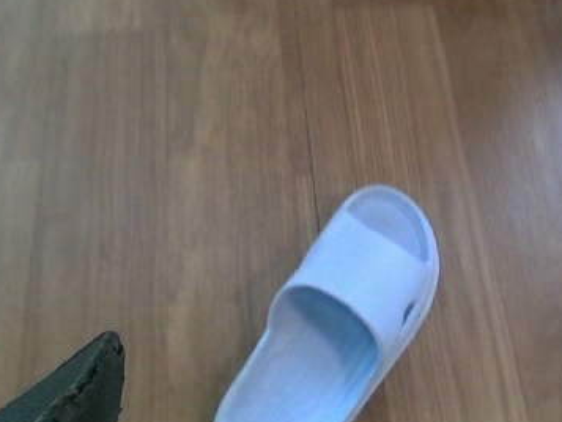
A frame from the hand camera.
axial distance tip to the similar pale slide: 31.2 centimetres.
